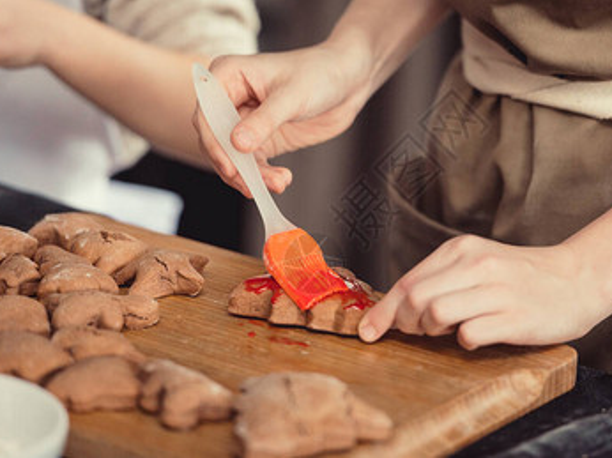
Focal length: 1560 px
the silicone pastry brush at (278, 229) tip-to-tip length: 18.9 centimetres.
the white brush handle at (239, 160) length estimate: 13.6 centimetres.
